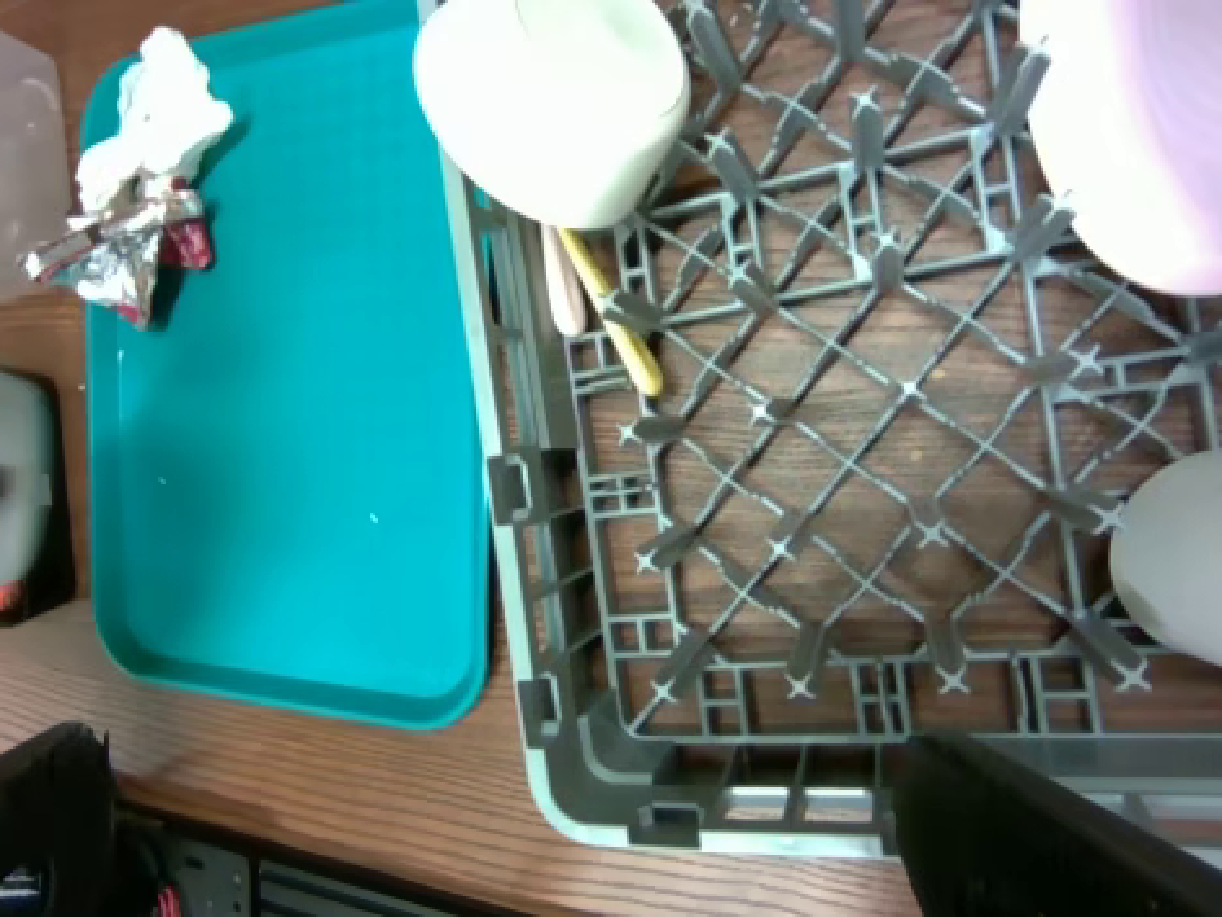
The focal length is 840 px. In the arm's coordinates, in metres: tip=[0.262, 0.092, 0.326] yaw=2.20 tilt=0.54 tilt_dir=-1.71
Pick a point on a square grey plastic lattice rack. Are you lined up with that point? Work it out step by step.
Square grey plastic lattice rack: at (801, 540)
Spot straight below the gripper: (778, 499)
Error right in the image ≈ 0.010 m
Error up in the image ≈ -0.018 m
Image right, in the arm's axes = (cos(yaw), sin(yaw)) = (cos(2.20), sin(2.20)) = (-0.589, 0.808)
Image up, in the arm's axes = (-sin(yaw), cos(yaw)) = (-0.808, -0.589)
Move = error right × image right + error up × image up = 0.010 × (-0.589, 0.808) + (-0.018) × (-0.808, -0.589) = (0.009, 0.019) m
Target = tip + move = (0.262, 0.092) + (0.009, 0.019) = (0.271, 0.111) m
Length of the move = √(0.009² + 0.019²) = 0.021 m
Lined up (within 0.02 m)? 0.021 ≥ 0.02, so no
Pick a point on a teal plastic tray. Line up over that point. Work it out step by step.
Teal plastic tray: at (288, 501)
Spot straight below the gripper: (778, 499)
Error right in the image ≈ -0.291 m
Error up in the image ≈ -0.017 m
Image right, in the arm's axes = (cos(yaw), sin(yaw)) = (cos(2.20), sin(2.20)) = (-0.589, 0.808)
Image up, in the arm's axes = (-sin(yaw), cos(yaw)) = (-0.808, -0.589)
Move = error right × image right + error up × image up = -0.291 × (-0.589, 0.808) + (-0.017) × (-0.808, -0.589) = (0.185, -0.225) m
Target = tip + move = (0.262, 0.092) + (0.185, -0.225) = (0.447, -0.133) m
Length of the move = √(0.185² + (-0.225)²) = 0.291 m
Lined up already (within 0.02 m)? 0.291 ≥ 0.02, so no
